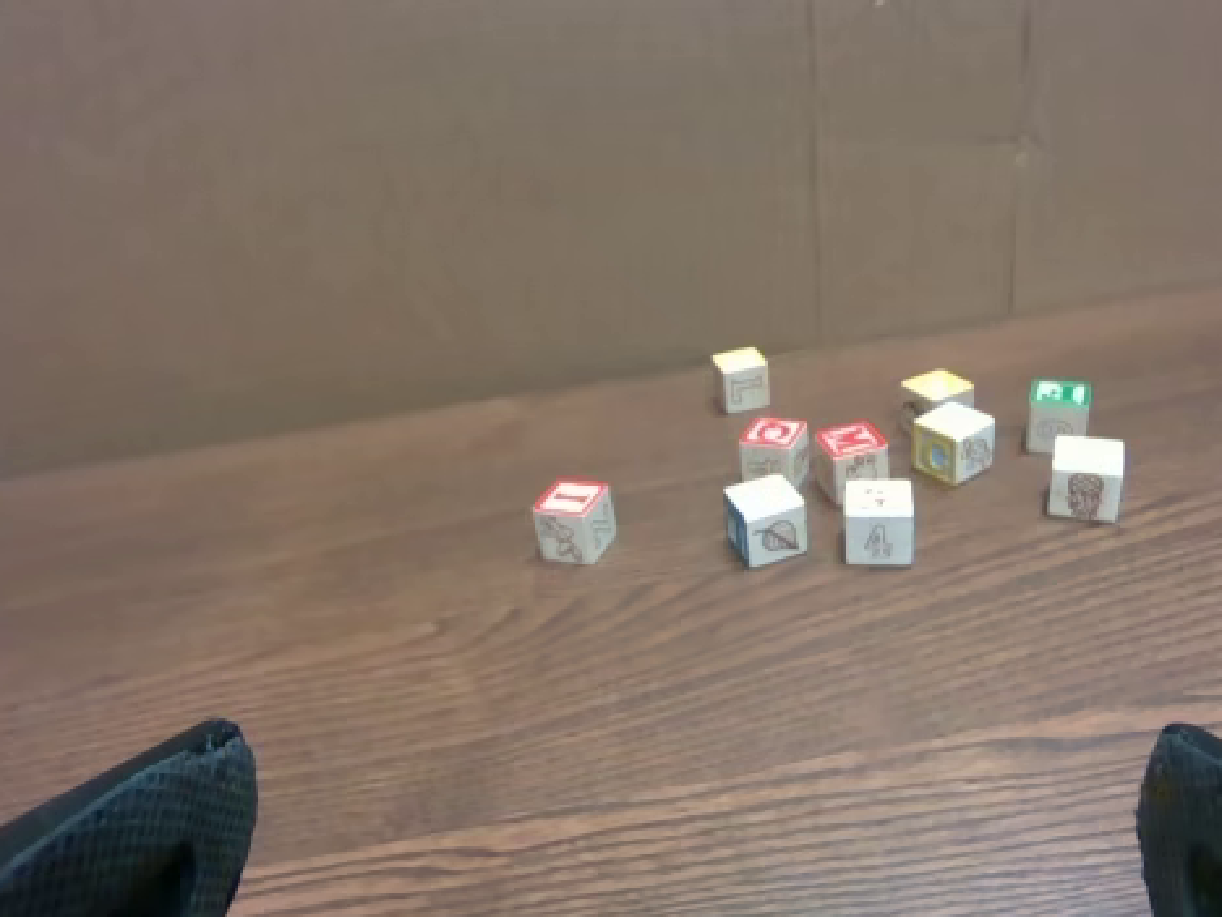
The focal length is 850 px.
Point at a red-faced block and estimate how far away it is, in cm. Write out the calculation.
Position in the image: (573, 518)
Endpoints: (574, 482), (574, 563)
Apparent span = 563 - 482 = 81 px
Real span ≈ 4.0 cm
Depth = focal length × real span / apparent span = 850 × 4.0 / 81 = 42.0 cm
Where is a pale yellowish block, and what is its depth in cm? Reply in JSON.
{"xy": [938, 395], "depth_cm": 47.2}
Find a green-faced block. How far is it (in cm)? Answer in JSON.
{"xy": [1056, 414], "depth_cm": 45.0}
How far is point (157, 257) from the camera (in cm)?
57.0
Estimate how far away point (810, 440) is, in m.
0.51
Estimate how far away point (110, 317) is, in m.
0.59
